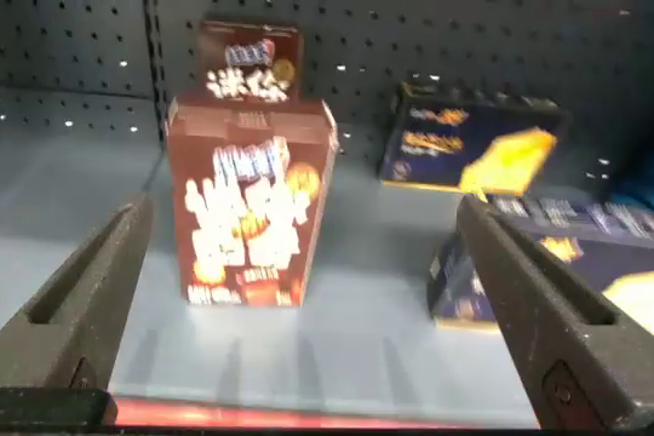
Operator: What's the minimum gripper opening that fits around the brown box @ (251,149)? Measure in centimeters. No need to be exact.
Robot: 9
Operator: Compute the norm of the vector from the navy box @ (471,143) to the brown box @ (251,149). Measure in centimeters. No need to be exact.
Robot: 30
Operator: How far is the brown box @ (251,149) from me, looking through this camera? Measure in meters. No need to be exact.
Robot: 0.22
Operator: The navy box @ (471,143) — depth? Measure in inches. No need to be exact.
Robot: 17
